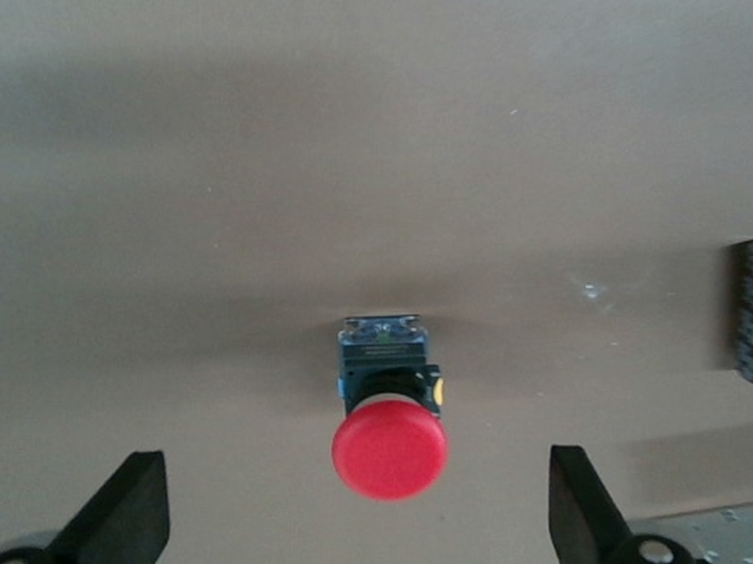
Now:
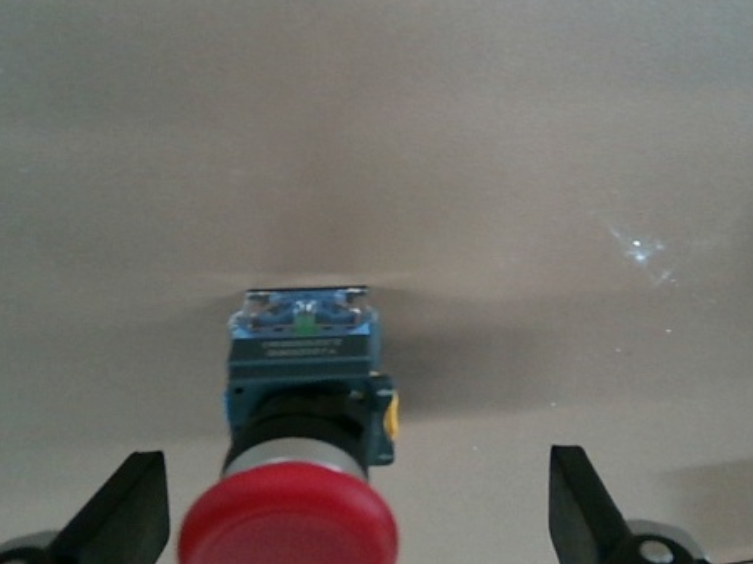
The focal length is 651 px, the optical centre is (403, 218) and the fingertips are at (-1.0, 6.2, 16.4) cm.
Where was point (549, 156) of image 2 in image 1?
[530, 231]
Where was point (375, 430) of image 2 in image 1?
[429, 398]
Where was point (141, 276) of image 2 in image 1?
[279, 309]
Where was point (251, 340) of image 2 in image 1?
[354, 346]
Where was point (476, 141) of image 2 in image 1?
[483, 222]
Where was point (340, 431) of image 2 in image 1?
[412, 391]
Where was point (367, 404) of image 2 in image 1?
[425, 381]
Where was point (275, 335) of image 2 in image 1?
[367, 343]
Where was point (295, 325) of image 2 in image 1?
[378, 338]
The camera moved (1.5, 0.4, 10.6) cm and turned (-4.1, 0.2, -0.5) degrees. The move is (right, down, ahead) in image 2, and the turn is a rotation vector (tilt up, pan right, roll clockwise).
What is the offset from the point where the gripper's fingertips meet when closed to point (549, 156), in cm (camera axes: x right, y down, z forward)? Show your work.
Same point in image 1: (530, 231)
Lens distortion: small, but there's too little parallax to triangulate reliably
Depth by eye ≈ 16.8 cm
Right of the camera = (x - centre x) × depth / focal length = (549 - 403) × 16.8 / 651 = 3.8 cm
Down from the camera = (y - centre y) × depth / focal length = (156 - 218) × 16.8 / 651 = -1.6 cm
From the fingertips = (right, down, depth) - fingertips = (3.8, -1.6, 16.8) - (-1.0, 6.2, 16.4) = (4.8, -7.8, 0.4) cm
Between the fingers? no
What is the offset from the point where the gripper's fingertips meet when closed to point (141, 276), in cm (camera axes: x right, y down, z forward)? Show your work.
Same point in image 1: (279, 309)
Lens distortion: small
Without the rotation = (279, 309) rotated by (4.1, -0.2, 0.5) degrees = (277, 261)
Shift in x = 277 - 141 = 136 px
Pixels from centre = 277 - 403 = -126 px
Depth = (focal length × move right - pixels from centre × move ahead) / shift = (651 × 1.5 - (-126) × 10.6) / 136 = (976.5 - (-1335.6)) / 136 = 2312.1 / 136 = 17.0 cm
Right of the camera = (x - centre x) × depth / focal length = (141 - 403) × 17.0 / 651 = -6.8 cm
Down from the camera = (y - centre y) × depth / focal length = (276 - 218) × 17.0 / 651 = 1.5 cm
From the fingertips = (right, down, depth) - fingertips = (-6.8, 1.5, 17.0) - (-1.0, 6.2, 16.4) = (-5.8, -4.7, 0.6) cm
Between the fingers? no
